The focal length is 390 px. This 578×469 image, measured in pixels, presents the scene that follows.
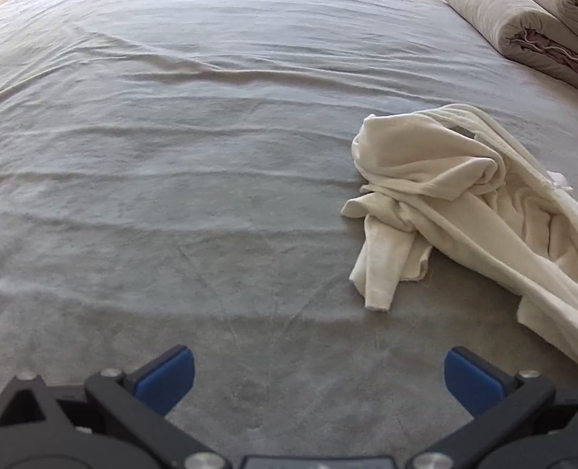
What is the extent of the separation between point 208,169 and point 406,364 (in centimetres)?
18.9

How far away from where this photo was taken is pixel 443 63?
20.43 inches

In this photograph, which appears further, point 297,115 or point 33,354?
point 297,115

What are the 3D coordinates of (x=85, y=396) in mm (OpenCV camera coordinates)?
(-51, 39, 82)

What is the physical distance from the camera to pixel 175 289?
0.666ft

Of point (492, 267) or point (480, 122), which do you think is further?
point (480, 122)

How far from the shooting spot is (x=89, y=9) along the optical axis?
0.66 metres

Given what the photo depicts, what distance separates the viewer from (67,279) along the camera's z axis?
19.8 centimetres

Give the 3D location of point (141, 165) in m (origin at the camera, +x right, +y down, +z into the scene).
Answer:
(-0.111, -0.053, 0.277)

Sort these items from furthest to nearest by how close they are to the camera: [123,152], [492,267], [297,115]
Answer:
1. [297,115]
2. [123,152]
3. [492,267]

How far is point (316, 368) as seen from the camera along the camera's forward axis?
0.18 m

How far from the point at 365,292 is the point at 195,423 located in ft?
0.37

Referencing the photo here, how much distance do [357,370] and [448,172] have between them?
0.420ft

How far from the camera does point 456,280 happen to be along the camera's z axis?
22.2 centimetres

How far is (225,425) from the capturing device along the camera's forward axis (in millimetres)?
154

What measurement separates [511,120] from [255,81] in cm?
30.6

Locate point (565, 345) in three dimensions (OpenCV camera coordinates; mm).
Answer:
(148, 58, 166)

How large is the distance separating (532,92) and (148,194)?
571mm

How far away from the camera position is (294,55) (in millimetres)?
460

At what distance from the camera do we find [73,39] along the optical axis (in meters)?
0.50

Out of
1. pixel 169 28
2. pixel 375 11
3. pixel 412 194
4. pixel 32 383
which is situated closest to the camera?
pixel 32 383

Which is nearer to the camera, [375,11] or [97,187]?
[97,187]

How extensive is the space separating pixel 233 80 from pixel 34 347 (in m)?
0.32
